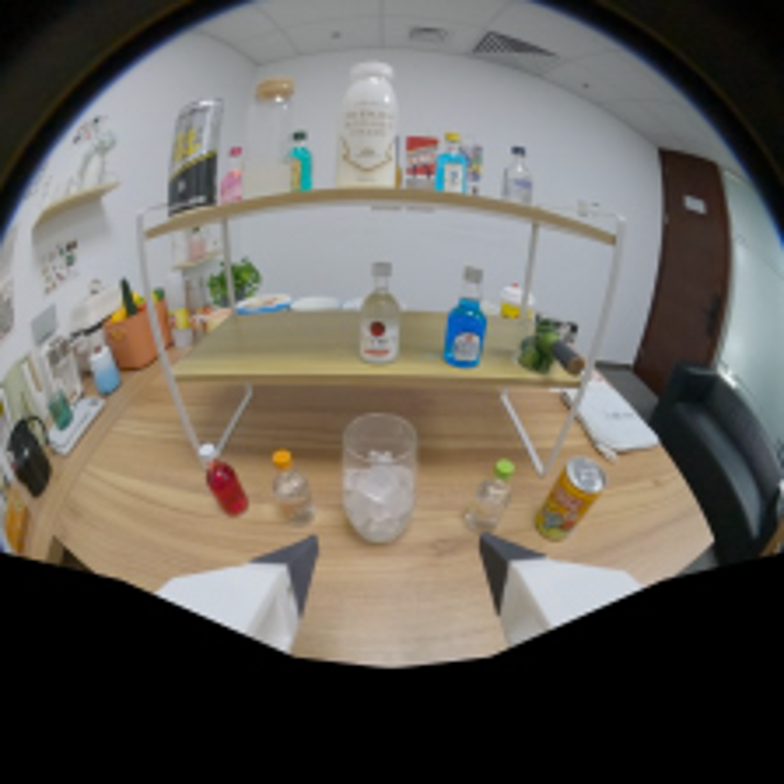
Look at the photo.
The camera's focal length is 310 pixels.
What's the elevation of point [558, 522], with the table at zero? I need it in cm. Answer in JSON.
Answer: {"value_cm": 3.7}
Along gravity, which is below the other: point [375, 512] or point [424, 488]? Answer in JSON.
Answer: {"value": "point [424, 488]"}
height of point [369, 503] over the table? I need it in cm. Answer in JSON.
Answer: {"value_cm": 8.0}
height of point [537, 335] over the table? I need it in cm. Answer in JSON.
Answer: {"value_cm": 20.1}
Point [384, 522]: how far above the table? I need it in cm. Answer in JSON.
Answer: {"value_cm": 5.5}
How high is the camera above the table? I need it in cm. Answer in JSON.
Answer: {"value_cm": 30.1}
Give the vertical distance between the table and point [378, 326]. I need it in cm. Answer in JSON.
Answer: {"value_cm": 20.2}
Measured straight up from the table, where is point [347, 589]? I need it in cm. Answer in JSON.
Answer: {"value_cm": 0.0}
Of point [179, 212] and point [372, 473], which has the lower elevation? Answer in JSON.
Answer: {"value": "point [372, 473]"}
